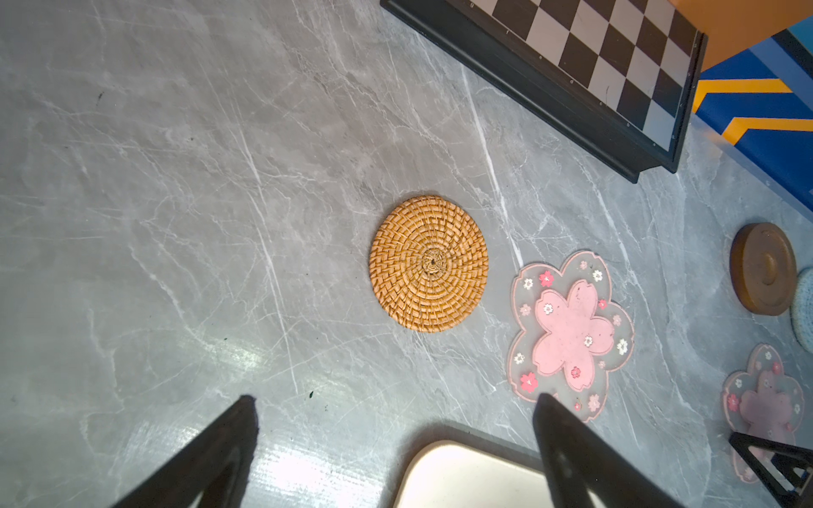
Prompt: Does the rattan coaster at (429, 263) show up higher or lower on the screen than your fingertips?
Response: higher

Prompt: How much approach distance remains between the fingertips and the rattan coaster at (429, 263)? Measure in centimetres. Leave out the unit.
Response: 15

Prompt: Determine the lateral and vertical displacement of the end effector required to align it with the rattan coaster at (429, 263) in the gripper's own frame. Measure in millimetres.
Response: right: 30 / down: 32

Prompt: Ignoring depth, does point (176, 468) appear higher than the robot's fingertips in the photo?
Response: no

